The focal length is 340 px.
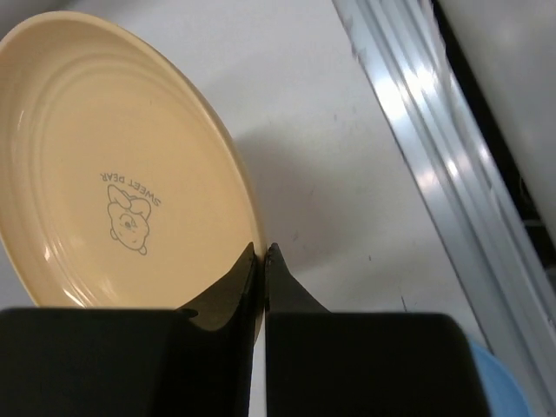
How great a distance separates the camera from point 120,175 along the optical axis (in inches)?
7.31

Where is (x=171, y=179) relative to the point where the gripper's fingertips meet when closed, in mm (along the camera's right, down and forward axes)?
(-47, -34, 22)

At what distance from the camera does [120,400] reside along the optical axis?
0.029 meters

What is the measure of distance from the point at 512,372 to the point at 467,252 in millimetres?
118

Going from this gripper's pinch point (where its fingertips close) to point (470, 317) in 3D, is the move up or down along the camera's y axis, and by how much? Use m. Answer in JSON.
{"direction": "down", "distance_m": 0.079}

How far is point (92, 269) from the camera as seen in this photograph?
0.217 m

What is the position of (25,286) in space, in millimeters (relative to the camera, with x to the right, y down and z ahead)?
(-164, 47, 218)

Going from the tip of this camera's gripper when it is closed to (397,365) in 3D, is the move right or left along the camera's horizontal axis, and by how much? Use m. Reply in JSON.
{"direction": "right", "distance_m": 0.017}

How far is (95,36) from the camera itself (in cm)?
15.1

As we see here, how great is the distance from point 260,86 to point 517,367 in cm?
35.7

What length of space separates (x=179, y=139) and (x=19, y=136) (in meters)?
0.117

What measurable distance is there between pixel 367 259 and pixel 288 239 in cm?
7.9

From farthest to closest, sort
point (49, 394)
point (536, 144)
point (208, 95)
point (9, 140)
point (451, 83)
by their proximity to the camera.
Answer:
point (208, 95)
point (451, 83)
point (536, 144)
point (9, 140)
point (49, 394)

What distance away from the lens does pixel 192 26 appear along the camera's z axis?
0.345m

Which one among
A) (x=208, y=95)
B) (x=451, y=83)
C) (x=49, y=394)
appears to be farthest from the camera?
(x=208, y=95)

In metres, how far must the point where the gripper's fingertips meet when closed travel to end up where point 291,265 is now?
0.197

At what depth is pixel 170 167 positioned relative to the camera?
0.169m

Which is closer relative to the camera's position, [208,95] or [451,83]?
[451,83]

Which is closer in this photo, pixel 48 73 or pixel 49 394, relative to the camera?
pixel 49 394

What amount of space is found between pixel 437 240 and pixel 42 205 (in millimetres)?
314

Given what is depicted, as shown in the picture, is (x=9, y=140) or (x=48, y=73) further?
(x=9, y=140)

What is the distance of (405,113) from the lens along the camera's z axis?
311 millimetres

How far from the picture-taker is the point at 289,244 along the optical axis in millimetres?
341

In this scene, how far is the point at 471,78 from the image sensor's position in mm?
305

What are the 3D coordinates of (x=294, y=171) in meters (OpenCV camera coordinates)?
(0.015, -0.041, 0.334)

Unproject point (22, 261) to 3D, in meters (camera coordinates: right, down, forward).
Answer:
(-0.166, 0.031, 0.218)

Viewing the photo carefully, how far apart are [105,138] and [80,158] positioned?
0.085 ft
